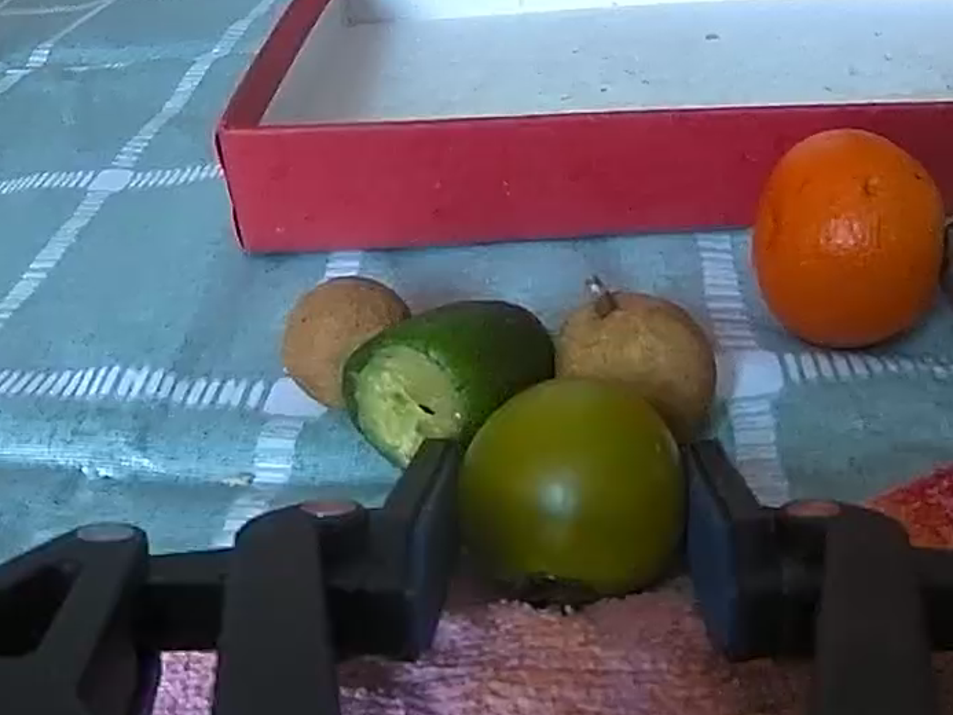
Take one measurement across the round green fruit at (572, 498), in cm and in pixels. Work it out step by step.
Physical size ≈ 3.1 cm
Edge pixels: (572, 377), (572, 600)
Size in the image = 600 - 377 = 223 px
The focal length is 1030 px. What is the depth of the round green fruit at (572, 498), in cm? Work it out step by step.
Depth = focal length · physical size / size in the image = 1030 · 3.1 / 223 = 14.3 cm
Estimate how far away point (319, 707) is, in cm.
6.7
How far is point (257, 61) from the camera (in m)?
0.272
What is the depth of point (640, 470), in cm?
13.5
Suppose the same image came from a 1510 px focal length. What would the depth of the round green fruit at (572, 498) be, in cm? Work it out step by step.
Depth = focal length · physical size / size in the image = 1510 · 3.1 / 223 = 21.0 cm
